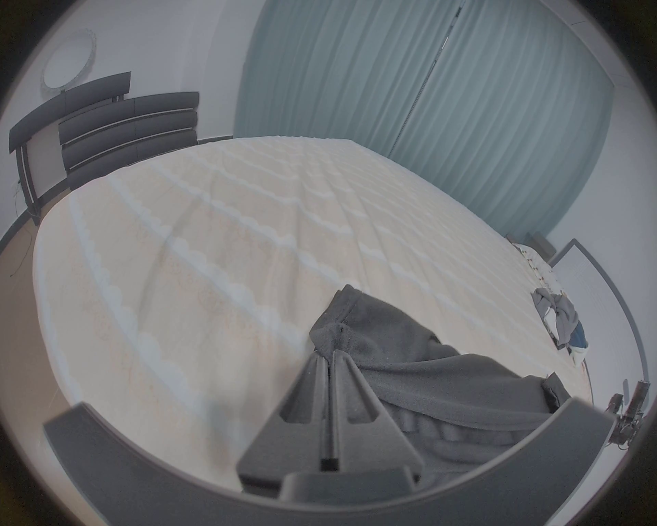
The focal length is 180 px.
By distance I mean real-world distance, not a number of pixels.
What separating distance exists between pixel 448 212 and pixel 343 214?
1.803 feet

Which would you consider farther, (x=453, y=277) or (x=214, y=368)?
(x=453, y=277)

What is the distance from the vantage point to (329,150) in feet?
1.979

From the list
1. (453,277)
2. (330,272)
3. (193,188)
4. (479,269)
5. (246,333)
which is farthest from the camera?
(479,269)

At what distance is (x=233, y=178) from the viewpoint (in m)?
0.259

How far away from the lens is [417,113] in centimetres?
96.6

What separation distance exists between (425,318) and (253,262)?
0.196 meters

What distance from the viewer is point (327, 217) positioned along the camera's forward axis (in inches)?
9.97

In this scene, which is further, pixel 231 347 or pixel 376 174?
pixel 376 174

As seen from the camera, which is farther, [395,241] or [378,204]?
[378,204]

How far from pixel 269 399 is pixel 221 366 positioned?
0.037m

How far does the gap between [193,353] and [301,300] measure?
9.3cm

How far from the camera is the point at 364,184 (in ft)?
1.392

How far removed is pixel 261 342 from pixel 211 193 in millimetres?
218

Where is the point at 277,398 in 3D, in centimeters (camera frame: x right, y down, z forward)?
(-3.2, 8.6, 9.4)

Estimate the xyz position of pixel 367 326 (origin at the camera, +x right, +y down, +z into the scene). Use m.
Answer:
(0.034, 0.054, 0.146)

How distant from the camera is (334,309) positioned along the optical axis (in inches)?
5.87

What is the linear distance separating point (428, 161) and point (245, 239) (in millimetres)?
1505

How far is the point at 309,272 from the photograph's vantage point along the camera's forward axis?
17.6cm

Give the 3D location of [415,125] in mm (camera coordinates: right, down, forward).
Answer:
(651, -1025, 1026)

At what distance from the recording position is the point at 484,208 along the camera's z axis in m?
1.146

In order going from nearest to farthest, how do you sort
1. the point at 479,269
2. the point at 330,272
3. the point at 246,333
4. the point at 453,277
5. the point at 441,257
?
the point at 246,333
the point at 330,272
the point at 453,277
the point at 441,257
the point at 479,269

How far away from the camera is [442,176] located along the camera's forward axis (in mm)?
1161
